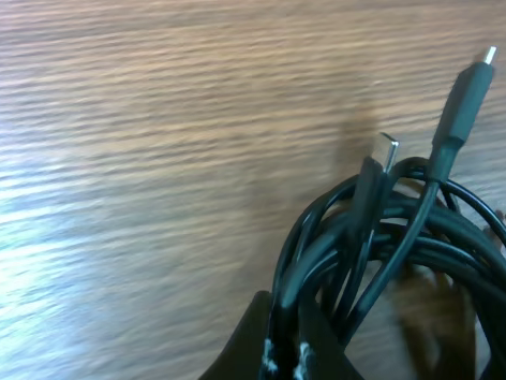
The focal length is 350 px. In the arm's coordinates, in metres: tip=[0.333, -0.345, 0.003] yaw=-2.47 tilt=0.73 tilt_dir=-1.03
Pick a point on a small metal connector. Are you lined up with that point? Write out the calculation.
Small metal connector: at (385, 152)
Going straight down, the gripper lands at: (279, 307)
Gap right in the image ≈ 0.035 m
Gap up in the image ≈ 0.050 m
Image right, in the arm's axes = (cos(yaw), sin(yaw)) = (cos(-2.47), sin(-2.47)) = (-0.783, -0.622)
Image up, in the arm's axes = (-sin(yaw), cos(yaw)) = (0.622, -0.783)
Move = gap right × image right + gap up × image up = 0.035 × (-0.783, -0.622) + 0.050 × (0.622, -0.783) = (0.004, -0.061) m
Target = tip + move = (0.333, -0.345) + (0.004, -0.061) = (0.337, -0.406) m
Length of the move = √(0.004² + (-0.061)²) = 0.061 m
Lined up (within 0.02 m)? 0.061 ≥ 0.02, so no
